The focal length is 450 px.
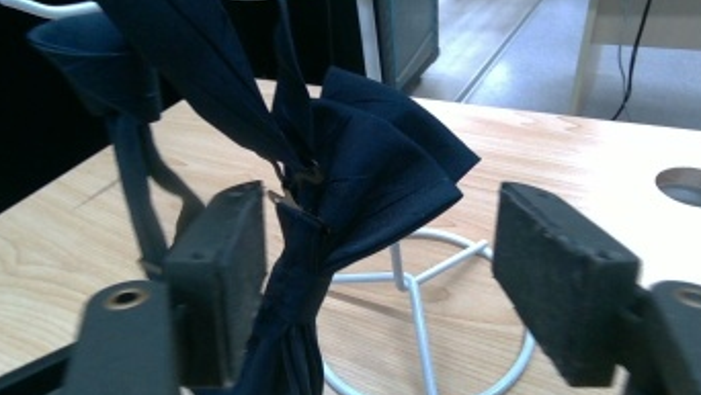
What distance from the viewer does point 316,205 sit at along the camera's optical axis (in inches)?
4.64

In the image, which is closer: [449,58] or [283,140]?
[283,140]

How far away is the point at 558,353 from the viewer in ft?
0.26

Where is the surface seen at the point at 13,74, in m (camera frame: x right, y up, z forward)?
(-0.676, 0.247, 0.875)

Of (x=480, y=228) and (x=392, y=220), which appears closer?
(x=392, y=220)

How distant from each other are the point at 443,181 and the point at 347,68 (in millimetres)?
1431

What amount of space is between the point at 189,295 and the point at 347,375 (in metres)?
0.20

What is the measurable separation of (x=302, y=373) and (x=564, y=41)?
7.841 feet

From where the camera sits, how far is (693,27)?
1.17 meters

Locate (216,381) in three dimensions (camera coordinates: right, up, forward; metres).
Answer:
(-0.022, -0.031, 0.074)

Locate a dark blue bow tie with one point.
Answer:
(363, 172)

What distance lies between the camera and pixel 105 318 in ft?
0.20

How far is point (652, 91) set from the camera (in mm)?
1660

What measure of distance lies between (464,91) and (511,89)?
18.9cm

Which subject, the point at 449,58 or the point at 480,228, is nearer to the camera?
the point at 480,228

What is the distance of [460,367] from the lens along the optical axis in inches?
9.43

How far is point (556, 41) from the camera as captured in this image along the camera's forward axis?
2136 millimetres

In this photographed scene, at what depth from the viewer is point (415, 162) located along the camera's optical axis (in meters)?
0.11
